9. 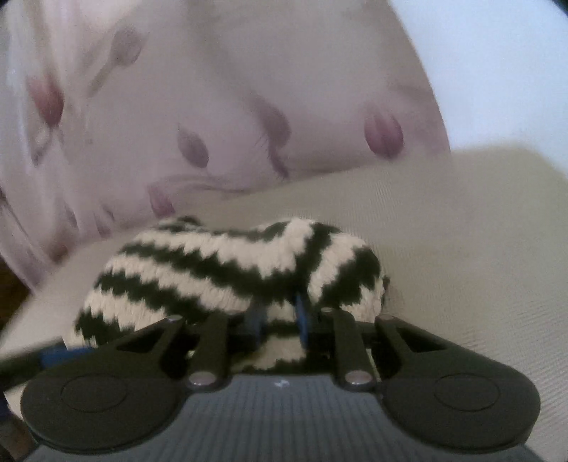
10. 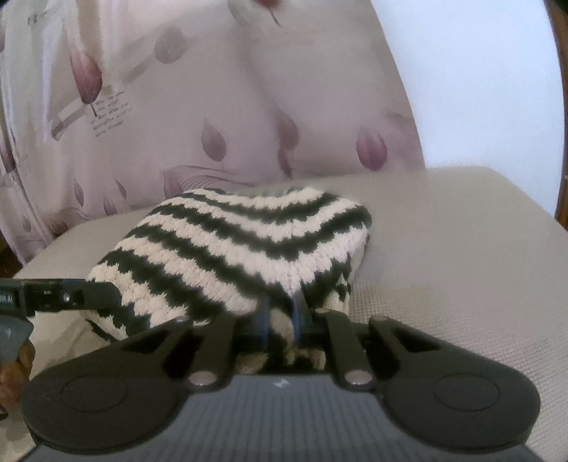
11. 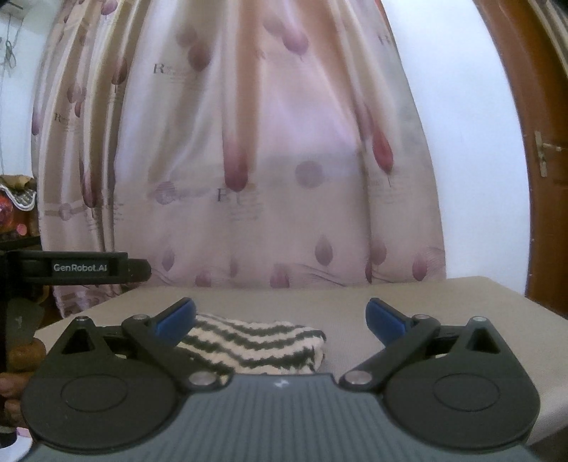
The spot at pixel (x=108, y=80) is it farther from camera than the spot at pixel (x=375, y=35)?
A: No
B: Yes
B: Yes
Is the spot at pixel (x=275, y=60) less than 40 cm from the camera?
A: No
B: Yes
A: No
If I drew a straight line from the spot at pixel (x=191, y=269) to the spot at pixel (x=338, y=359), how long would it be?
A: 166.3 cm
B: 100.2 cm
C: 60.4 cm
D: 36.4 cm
C: 60.4 cm
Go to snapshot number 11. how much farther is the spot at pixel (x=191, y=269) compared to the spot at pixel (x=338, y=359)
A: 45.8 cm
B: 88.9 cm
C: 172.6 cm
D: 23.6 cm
A: 45.8 cm
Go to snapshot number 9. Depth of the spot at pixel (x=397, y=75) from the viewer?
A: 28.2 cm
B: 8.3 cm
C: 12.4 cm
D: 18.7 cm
A: 28.2 cm
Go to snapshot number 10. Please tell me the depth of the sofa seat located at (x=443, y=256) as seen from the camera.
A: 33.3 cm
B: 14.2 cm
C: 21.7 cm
C: 21.7 cm
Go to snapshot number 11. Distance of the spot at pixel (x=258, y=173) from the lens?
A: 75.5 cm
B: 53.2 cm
A: 75.5 cm
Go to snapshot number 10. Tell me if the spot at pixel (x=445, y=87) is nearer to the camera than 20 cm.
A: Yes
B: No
B: No
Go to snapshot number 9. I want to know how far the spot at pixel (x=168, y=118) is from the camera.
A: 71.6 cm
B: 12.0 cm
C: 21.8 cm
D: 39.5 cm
D: 39.5 cm
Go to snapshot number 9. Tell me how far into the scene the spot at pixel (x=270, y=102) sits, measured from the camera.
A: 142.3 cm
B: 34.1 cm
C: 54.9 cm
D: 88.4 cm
B: 34.1 cm
